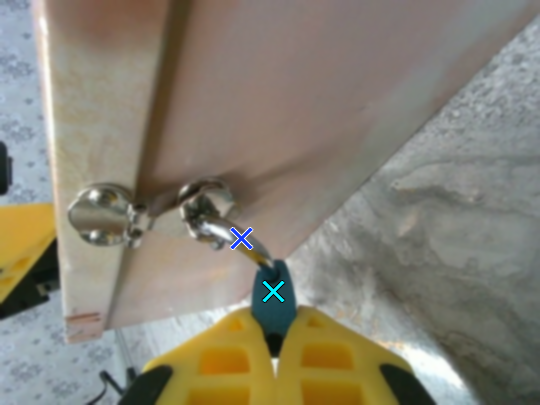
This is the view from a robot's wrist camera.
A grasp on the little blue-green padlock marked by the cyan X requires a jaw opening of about 1.2 centimetres.
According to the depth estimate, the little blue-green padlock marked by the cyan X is 8.9 centimetres from the camera.
